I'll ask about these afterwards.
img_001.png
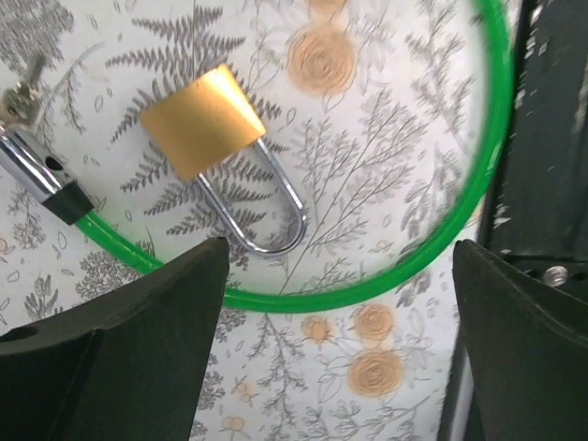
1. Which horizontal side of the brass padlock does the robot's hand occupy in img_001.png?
right
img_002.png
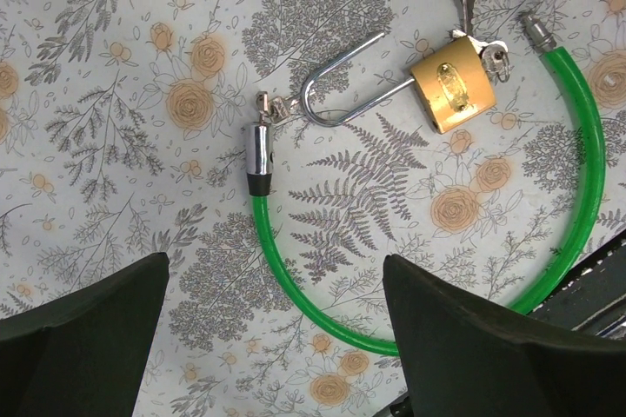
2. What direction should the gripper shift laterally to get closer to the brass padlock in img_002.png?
right
